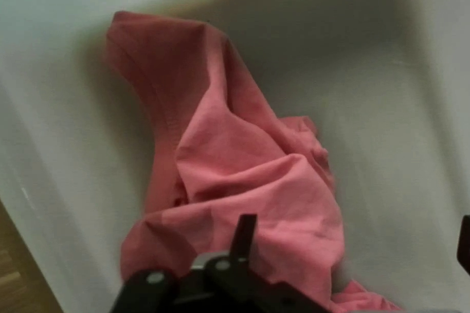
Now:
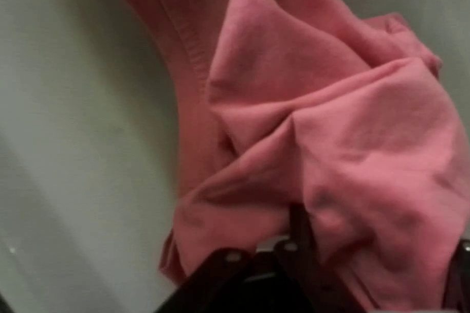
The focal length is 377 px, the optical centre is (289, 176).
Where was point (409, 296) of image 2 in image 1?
hidden
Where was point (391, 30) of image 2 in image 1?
[300, 129]
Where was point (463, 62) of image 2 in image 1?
[348, 148]
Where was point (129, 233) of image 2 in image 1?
[117, 239]
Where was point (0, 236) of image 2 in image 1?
[48, 236]
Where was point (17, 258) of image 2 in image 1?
[56, 250]
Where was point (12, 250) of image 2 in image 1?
[53, 245]
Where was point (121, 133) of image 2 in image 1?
[116, 170]
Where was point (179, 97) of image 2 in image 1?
[160, 150]
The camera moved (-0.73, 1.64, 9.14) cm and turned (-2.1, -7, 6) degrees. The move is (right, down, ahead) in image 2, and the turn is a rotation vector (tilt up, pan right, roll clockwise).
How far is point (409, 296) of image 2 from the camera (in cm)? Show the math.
Same point in image 1: hidden, so can't triangulate
Depth by eye ≈ 13.5 cm
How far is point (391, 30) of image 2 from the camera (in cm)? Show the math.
Same point in image 1: (300, 129)
Lens distortion: small
Corrected for the turn = (300, 129) rotated by (2.1, 7, -6) degrees = (341, 111)
Shift in y = 111 − 30 = 81 px
Pixels from centre = 111 − 176 = -65 px
Depth = (focal length × move down − pixels from centre × move ahead) ÷ shift = (377 × 1.64 − (-65) × 9.14) ÷ 81 = (618.28 − (-594.1)) ÷ 81 = 1212.38 ÷ 81 = 15.0 cm
